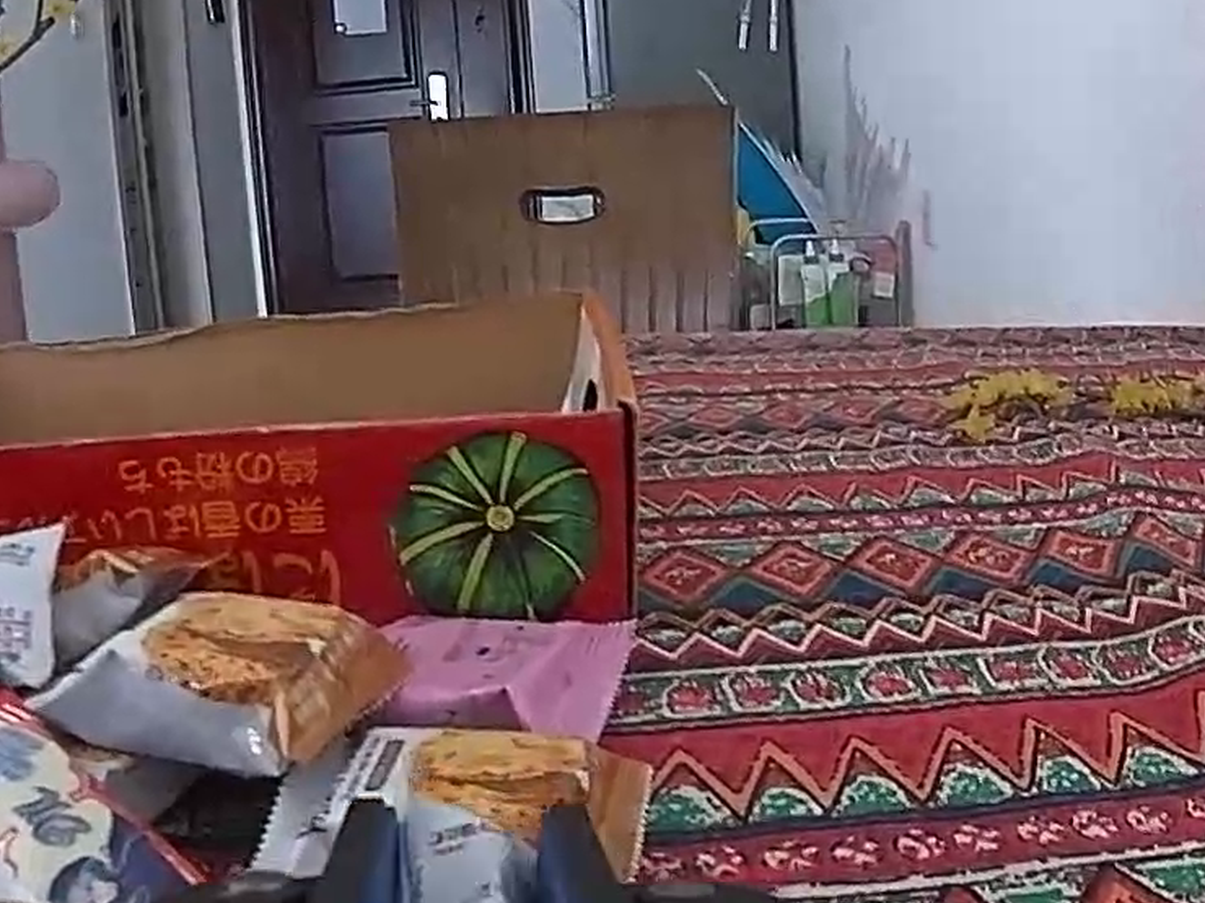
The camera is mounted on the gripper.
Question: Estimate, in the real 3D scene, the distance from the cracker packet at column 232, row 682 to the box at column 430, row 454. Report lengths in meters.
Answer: roughly 0.111 meters

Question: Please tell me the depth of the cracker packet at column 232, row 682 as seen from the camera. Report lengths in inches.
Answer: Somewhere near 9.4 inches.

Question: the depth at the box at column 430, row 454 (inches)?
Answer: Close to 13.0 inches.

